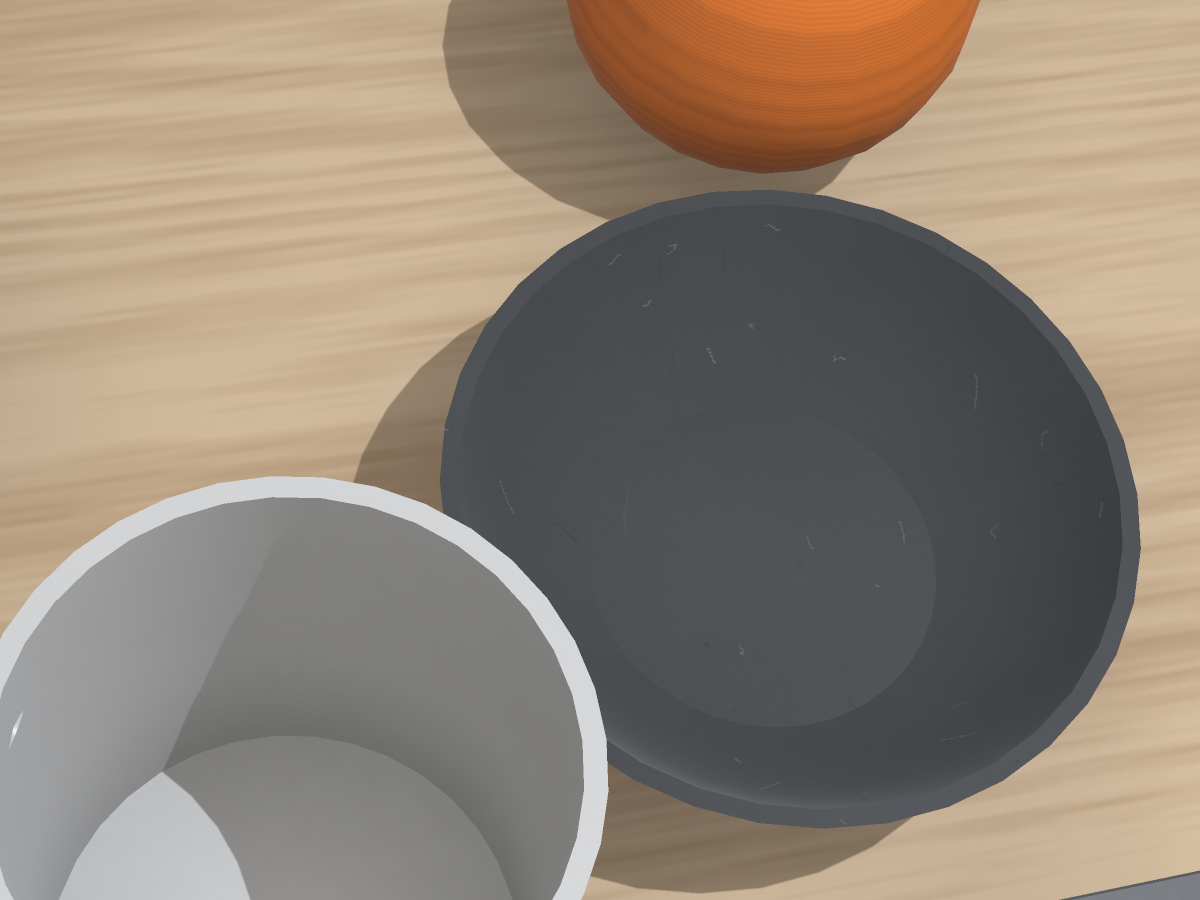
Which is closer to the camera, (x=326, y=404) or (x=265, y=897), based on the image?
(x=265, y=897)

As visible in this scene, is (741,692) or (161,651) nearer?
(161,651)

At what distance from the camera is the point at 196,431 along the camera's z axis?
410 millimetres

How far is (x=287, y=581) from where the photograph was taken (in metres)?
0.329

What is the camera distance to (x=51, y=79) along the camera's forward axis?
0.439 metres

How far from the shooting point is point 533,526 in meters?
0.396

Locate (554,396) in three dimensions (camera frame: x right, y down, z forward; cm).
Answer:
(-0.8, -0.9, 40.3)

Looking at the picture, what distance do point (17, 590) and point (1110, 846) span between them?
0.606 feet

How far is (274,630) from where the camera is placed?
13.55 inches

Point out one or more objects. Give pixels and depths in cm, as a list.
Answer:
- bowl (802, 503): 41.3 cm

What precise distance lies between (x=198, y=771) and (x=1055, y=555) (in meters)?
0.144

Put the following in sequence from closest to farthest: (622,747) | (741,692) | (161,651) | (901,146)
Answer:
(161,651)
(622,747)
(741,692)
(901,146)

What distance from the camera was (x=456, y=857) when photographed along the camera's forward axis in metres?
0.376

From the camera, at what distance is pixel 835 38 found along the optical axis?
39.7 centimetres

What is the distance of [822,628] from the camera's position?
40.2 centimetres

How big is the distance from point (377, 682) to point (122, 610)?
0.053 meters

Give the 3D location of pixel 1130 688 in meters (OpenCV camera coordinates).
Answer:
(0.091, 0.041, 0.408)

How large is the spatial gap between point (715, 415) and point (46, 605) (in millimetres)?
154
